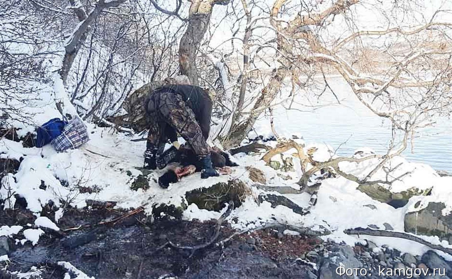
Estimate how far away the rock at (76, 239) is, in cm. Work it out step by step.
Endpoints: (62, 245), (96, 233)
Real size ≈ 35.8 cm
Size in the image = √((96 − 62)² + (245 − 233)²) = 36 px
Focal length ≈ 370 px
Depth = focal length × real size ÷ size in the image = 370 × 35.8 ÷ 36 = 367.9 cm
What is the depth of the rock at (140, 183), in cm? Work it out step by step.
Endpoints: (130, 186), (149, 186)
Real size ≈ 24.1 cm
Size in the image = 149 − 130 = 19 px
Depth = focal length × real size ÷ size in the image = 370 × 24.1 ÷ 19 = 469.3 cm
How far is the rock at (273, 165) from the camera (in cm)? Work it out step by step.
Endpoints: (266, 163), (280, 166)
Real size ≈ 25.0 cm
Size in the image = √((280 − 266)² + (166 − 163)²) = 14 px
Depth = focal length × real size ÷ size in the image = 370 × 25.0 ÷ 14 = 660.7 cm
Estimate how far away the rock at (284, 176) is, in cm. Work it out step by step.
Endpoints: (277, 175), (292, 178)
Real size ≈ 24.6 cm
Size in the image = √((292 − 277)² + (178 − 175)²) = 15 px
Depth = focal length × real size ÷ size in the image = 370 × 24.6 ÷ 15 = 606.8 cm
